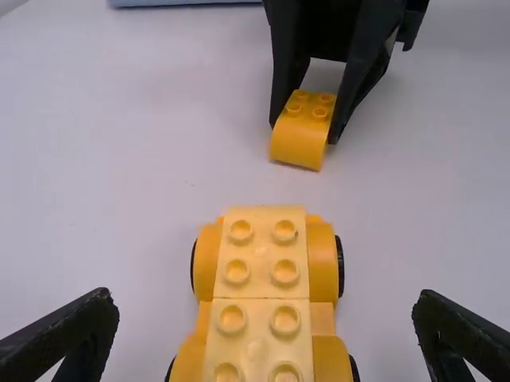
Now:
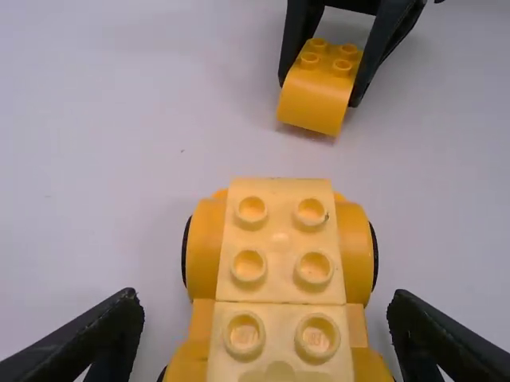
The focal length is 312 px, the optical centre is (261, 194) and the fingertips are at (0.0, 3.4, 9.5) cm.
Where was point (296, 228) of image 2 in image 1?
[274, 242]
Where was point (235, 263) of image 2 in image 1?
[227, 269]
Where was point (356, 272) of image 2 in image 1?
[322, 275]
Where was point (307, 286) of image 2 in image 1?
[279, 285]
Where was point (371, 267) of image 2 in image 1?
[336, 272]
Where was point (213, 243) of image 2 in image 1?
[213, 257]
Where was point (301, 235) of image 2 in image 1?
[277, 248]
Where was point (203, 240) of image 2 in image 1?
[206, 256]
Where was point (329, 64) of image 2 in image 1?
[310, 112]
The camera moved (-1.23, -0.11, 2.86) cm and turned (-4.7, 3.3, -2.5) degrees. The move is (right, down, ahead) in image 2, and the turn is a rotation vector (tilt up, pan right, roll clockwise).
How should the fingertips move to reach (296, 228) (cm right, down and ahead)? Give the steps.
Same point in image 1: (274, 242)
Lens distortion: small
Corrected for the turn = (274, 242) rotated by (4.7, -3.3, 2.5) degrees = (254, 216)
Disparity in x = 254 - 296 = -42 px
Pixels from centre = 254 - 261 = -7 px
Depth = (focal length * move right - pixels from centre * move ahead) / disparity = (312 * (-1.23) - (-7) * 2.86) / (-42) = (-383.76 - (-20.02)) / (-42) = -363.74 / (-42) = 8.7 cm
Right of the camera = (x - centre x) * depth / focal length = (296 - 261) * 8.7 / 312 = 1.0 cm
Down from the camera = (y - centre y) * depth / focal length = (228 - 194) * 8.7 / 312 = 0.9 cm
Offset = (right, down, depth) - fingertips = (1.0, 0.9, 8.7) - (0.0, 3.4, 9.5) = (1.0, -2.5, -0.8) cm
Between the fingers? no
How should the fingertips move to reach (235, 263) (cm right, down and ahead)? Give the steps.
Same point in image 1: (227, 269)
Lens distortion: small
Corrected for the turn = (227, 269) rotated by (4.7, -3.3, 2.5) degrees = (207, 241)
Disparity in x = 207 - 235 = -28 px
Pixels from centre = 207 - 261 = -54 px
Depth = (focal length * move right - pixels from centre * move ahead) / disparity = (312 * (-1.23) - (-54) * 2.86) / (-28) = (-383.76 - (-154.44)) / (-28) = -229.32 / (-28) = 8.2 cm
Right of the camera = (x - centre x) * depth / focal length = (235 - 261) * 8.2 / 312 = -0.7 cm
Down from the camera = (y - centre y) * depth / focal length = (263 - 194) * 8.2 / 312 = 1.8 cm
Offset = (right, down, depth) - fingertips = (-0.7, 1.8, 8.2) - (0.0, 3.4, 9.5) = (-0.7, -1.6, -1.3) cm
Between the fingers? no
